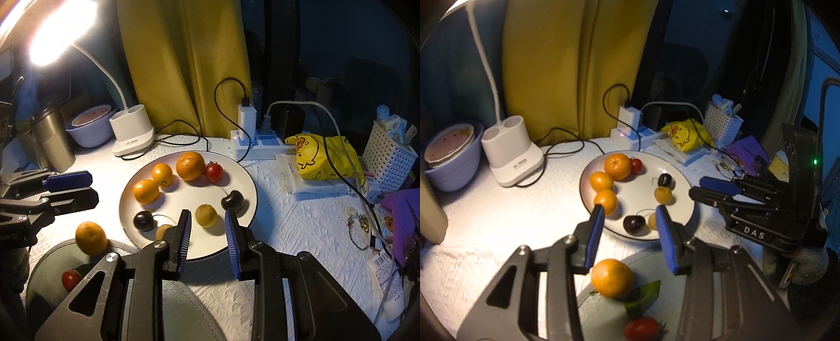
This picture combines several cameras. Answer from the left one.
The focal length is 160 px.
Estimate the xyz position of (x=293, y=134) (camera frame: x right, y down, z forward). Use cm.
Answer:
(15.4, -6.8, 25.9)

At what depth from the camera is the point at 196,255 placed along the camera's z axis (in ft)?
0.46

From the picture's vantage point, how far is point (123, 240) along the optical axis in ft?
0.58

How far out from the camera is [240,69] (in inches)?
9.11

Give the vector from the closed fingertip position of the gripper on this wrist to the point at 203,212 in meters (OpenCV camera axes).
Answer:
(-0.006, 0.009, 0.047)

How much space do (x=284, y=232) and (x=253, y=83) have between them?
31.0 centimetres

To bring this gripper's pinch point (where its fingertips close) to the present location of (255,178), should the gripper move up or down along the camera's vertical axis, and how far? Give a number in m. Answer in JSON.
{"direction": "up", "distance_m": 0.025}

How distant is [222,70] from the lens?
0.25 meters

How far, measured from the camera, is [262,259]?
66 millimetres

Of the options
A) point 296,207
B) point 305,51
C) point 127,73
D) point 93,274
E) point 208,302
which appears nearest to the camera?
point 93,274

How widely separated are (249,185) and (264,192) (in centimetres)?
3.8

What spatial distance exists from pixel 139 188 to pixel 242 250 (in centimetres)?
16.8

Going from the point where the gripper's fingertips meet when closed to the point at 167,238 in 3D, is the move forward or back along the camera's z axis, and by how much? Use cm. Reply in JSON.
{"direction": "back", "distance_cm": 4.2}

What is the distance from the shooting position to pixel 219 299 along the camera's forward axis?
125 millimetres

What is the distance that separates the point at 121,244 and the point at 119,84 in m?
0.32

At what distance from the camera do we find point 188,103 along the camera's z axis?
0.31 meters

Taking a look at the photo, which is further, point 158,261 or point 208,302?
point 208,302

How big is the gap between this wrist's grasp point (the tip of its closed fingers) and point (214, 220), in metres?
0.05

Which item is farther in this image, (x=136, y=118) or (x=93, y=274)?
(x=136, y=118)

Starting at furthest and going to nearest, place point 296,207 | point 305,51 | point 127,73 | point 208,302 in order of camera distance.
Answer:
point 127,73, point 305,51, point 296,207, point 208,302

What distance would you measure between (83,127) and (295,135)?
0.43m

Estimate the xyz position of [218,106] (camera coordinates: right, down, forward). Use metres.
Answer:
(0.022, -0.129, 0.300)

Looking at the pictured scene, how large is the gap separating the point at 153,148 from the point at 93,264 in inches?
10.28

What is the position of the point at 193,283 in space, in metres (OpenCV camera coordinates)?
(-0.015, 0.117, 0.140)

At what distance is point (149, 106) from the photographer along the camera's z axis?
344 millimetres

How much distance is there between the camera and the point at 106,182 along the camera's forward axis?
261 mm
